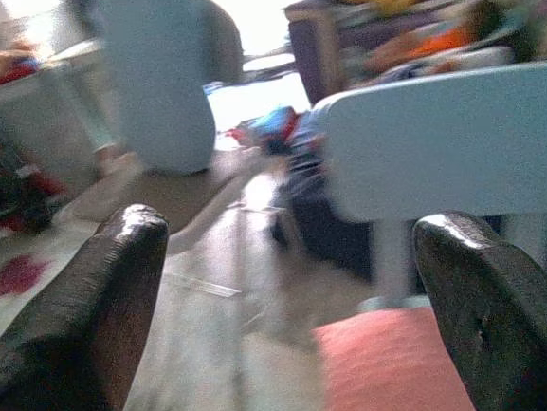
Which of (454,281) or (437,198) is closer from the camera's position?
(454,281)

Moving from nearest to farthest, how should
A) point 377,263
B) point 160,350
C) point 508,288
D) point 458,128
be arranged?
point 508,288 → point 458,128 → point 377,263 → point 160,350

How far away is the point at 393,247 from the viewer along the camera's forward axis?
57.1 cm

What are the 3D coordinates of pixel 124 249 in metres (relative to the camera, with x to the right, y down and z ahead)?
(-0.029, 0.009, 0.076)

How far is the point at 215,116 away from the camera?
0.853 meters

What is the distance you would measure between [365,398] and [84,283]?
45.4 cm

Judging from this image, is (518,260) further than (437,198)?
No

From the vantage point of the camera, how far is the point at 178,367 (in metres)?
0.939

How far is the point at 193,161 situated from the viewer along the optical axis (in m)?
0.872

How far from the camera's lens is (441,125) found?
0.477 meters

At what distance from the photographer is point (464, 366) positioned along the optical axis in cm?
8.6

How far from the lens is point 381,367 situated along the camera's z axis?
1.519ft

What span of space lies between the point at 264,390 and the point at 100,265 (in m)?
0.888

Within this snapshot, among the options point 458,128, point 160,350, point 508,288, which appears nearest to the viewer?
point 508,288

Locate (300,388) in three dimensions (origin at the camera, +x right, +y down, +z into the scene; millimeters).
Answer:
(58, 403, 849)

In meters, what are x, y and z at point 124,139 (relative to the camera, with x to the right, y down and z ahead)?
(-0.357, -0.159, 0.920)

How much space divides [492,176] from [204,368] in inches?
29.73

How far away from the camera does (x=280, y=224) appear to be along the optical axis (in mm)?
1120

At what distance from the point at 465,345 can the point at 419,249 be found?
1.14 inches

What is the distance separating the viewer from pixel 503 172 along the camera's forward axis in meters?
0.489

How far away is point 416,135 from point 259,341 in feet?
2.192

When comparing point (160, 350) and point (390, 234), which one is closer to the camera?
point (390, 234)

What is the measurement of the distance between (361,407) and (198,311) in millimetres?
705
